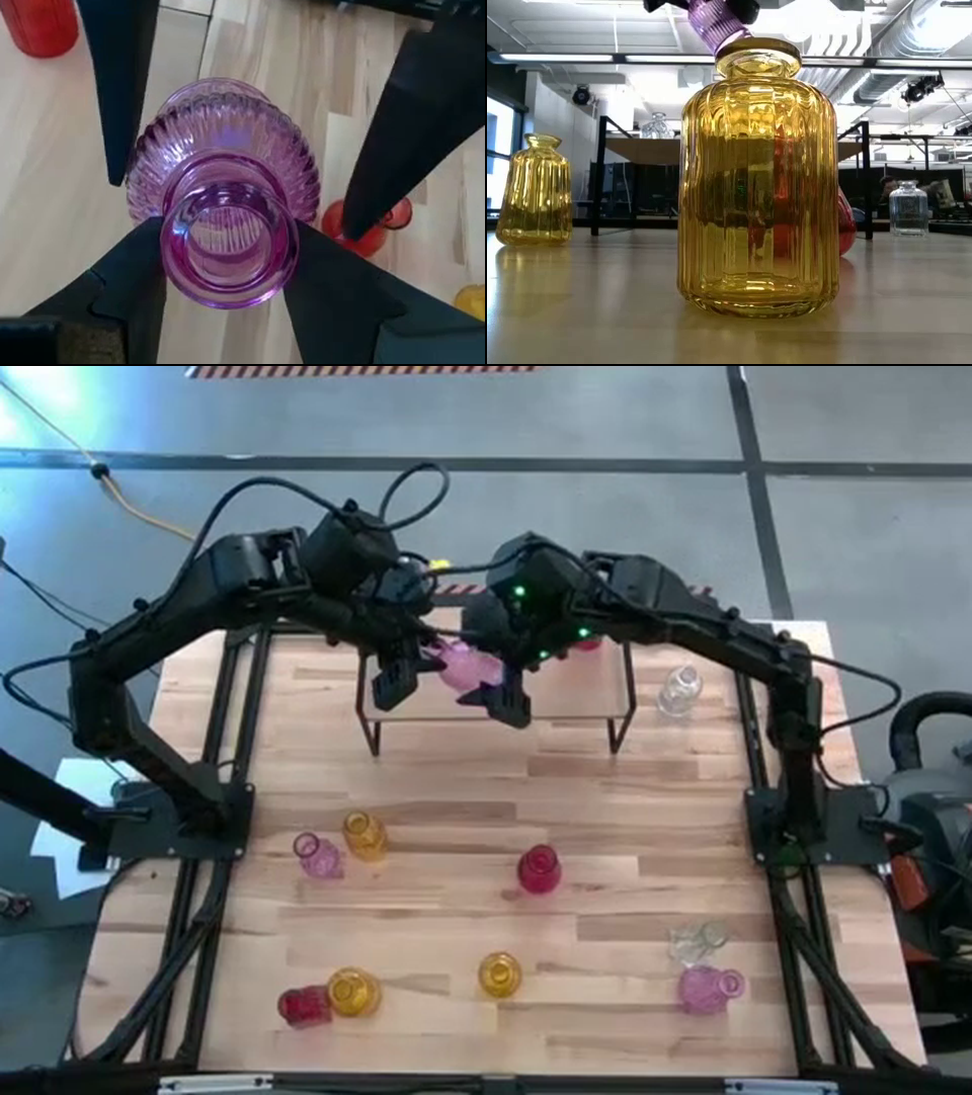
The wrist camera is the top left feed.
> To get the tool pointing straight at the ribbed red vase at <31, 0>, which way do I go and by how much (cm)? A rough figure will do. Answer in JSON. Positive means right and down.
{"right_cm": -13, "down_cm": -7}
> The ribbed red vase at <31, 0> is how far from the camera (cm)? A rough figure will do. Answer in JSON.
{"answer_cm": 32}
